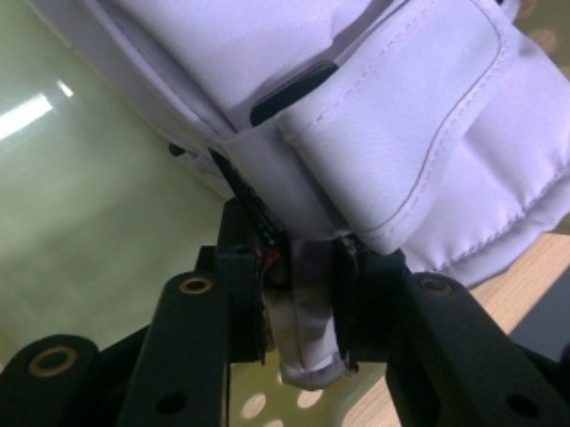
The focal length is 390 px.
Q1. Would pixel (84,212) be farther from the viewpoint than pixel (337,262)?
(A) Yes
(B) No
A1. A

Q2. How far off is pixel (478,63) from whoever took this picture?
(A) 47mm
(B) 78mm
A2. B

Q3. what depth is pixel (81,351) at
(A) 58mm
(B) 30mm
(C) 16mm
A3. A

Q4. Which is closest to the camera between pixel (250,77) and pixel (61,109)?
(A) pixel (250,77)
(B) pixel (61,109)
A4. A

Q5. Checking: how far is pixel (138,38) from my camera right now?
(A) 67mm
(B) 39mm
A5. A

